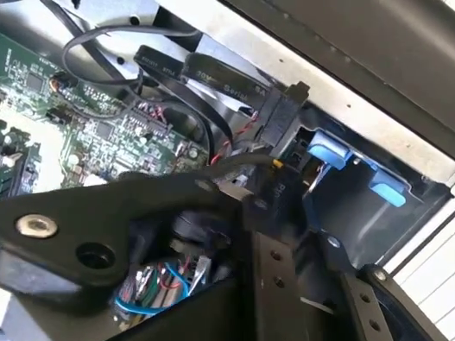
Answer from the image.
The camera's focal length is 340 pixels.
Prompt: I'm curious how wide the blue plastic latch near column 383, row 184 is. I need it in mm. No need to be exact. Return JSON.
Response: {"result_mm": 11}

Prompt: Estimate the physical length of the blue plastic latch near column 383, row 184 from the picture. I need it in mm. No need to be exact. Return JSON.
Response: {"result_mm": 17}

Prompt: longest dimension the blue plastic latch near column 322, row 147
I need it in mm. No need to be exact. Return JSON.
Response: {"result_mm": 17}

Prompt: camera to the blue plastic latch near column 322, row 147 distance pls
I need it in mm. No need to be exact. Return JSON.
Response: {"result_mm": 140}

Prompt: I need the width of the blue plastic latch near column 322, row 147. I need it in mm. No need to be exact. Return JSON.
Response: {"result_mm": 10}

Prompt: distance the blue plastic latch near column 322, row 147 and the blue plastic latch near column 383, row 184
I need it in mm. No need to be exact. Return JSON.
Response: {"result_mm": 31}

